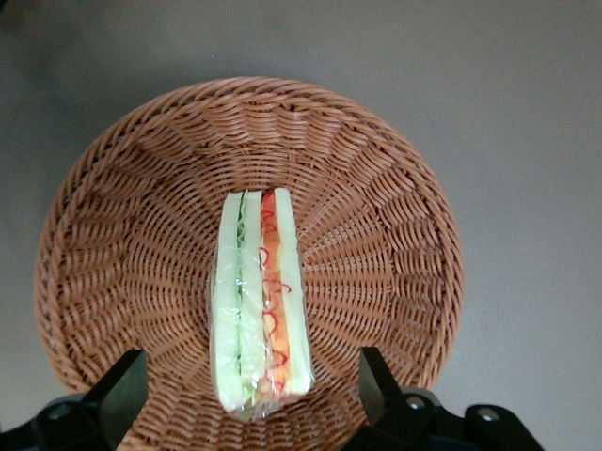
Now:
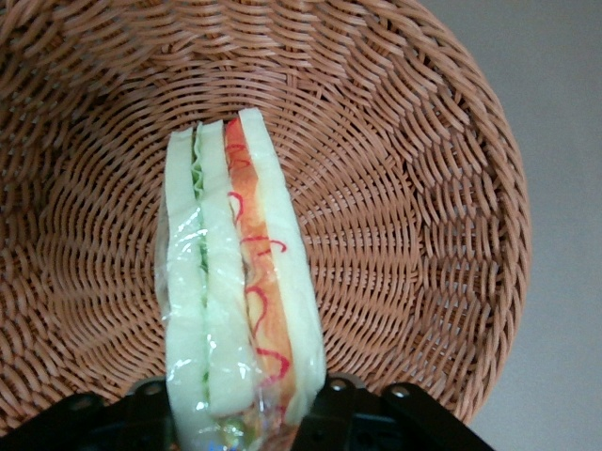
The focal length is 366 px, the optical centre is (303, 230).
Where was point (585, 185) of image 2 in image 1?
[514, 212]
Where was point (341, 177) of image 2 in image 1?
[331, 221]
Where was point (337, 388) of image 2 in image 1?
on the gripper
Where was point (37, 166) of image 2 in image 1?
[121, 230]
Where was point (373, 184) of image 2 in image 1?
[354, 225]
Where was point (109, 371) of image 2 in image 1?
[175, 367]
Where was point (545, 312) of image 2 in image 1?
[491, 308]
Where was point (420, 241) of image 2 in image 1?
[392, 263]
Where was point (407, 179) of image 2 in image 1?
[379, 220]
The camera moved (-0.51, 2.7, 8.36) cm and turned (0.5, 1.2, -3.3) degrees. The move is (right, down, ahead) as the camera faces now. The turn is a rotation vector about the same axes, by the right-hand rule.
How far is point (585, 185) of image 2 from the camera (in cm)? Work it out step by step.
Match in image 1: (514, 212)
Lens distortion: small
Corrected for the turn = (514, 212) rotated by (-0.5, -1.2, 3.3) degrees = (504, 227)
Parallax in x = 504 − 585 = -81 px
Pixels from centre = 504 − 303 = 201 px
Depth = (focal length × move right − pixels from centre × move ahead) ÷ parallax = (366 × (-0.51) − 201 × 8.36) ÷ (-81) = (-186.66 − 1680.36) ÷ (-81) = -1867.02 ÷ (-81) = 23.0 cm
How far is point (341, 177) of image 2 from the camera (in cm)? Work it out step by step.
Match in image 1: (331, 221)
Lens distortion: small
Corrected for the turn = (331, 221) rotated by (-0.5, -1.2, 3.3) degrees = (324, 226)
Parallax in y = 226 − 177 = 49 px
Pixels from centre = 226 − 230 = -4 px
Depth = (focal length × move down − pixels from centre × move ahead) ÷ parallax = (366 × 2.7 − (-4) × 8.36) ÷ 49 = (988.2 − (-33.44)) ÷ 49 = 1021.64 ÷ 49 = 20.8 cm
